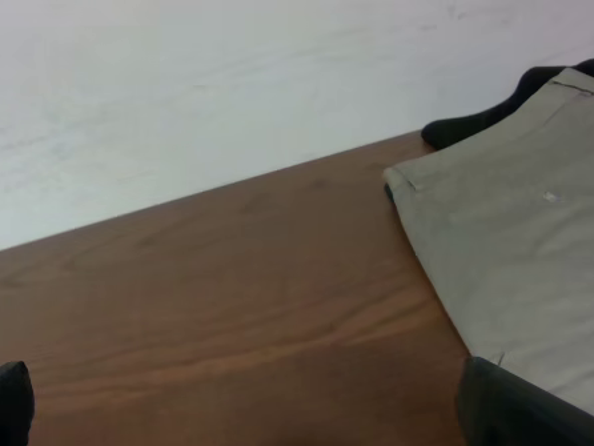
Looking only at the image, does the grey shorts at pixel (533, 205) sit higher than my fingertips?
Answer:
Yes.
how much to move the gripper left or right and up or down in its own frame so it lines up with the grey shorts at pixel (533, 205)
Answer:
Right: 22.2 cm, then down: 4.2 cm.
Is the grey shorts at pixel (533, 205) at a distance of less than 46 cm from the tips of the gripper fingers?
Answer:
Yes.
